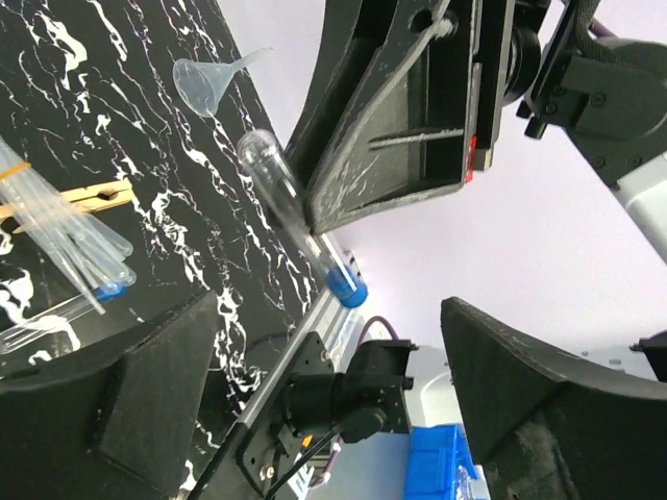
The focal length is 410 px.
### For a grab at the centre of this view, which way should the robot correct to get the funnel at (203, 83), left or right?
Left

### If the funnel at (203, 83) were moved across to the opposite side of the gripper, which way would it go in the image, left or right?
Right

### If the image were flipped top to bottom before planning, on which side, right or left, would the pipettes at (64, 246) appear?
Left

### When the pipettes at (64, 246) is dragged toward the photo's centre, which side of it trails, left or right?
Left

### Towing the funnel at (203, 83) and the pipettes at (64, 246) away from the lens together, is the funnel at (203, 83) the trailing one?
No

